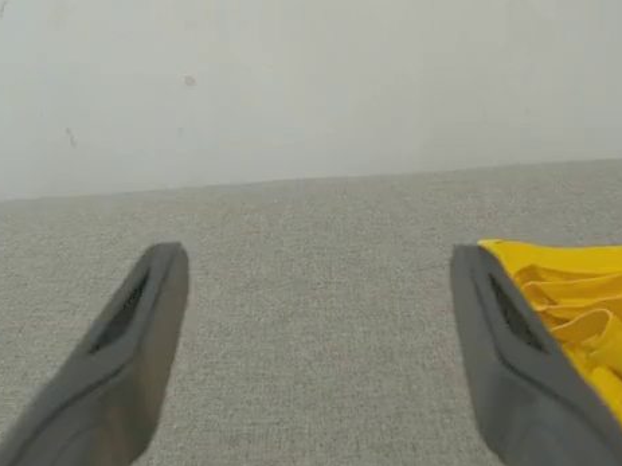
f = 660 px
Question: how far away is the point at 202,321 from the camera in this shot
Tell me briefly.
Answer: It's about 0.337 m away.

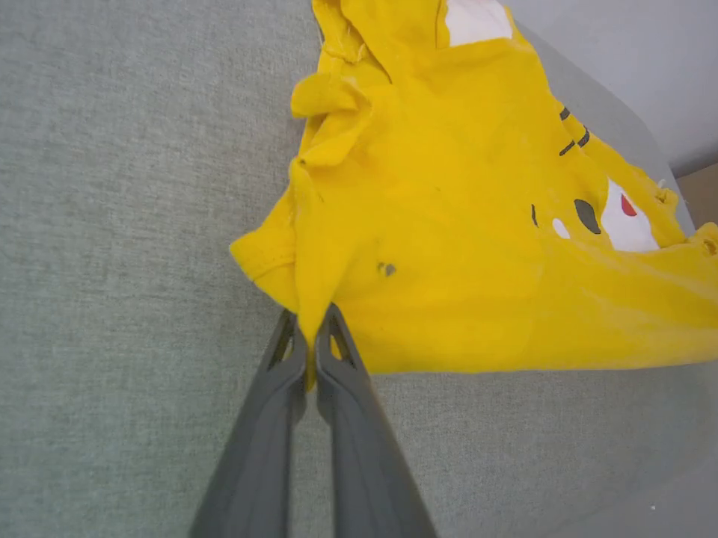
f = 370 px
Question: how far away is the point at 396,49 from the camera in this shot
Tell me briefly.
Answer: It's about 0.203 m away.

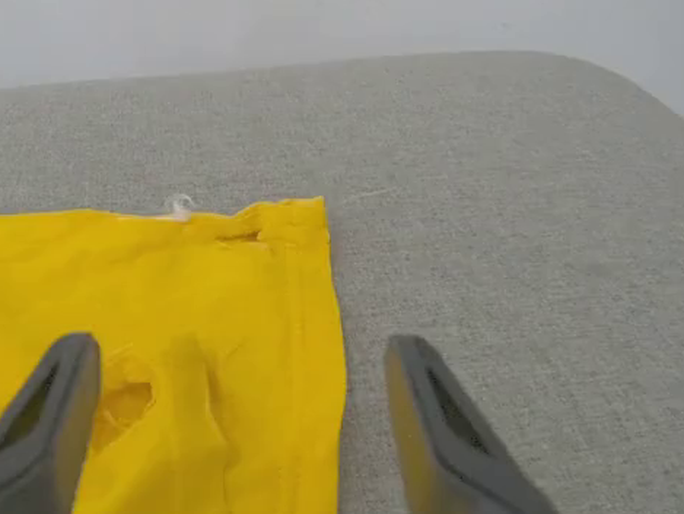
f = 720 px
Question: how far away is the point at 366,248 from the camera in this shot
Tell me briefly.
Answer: It's about 0.285 m away.

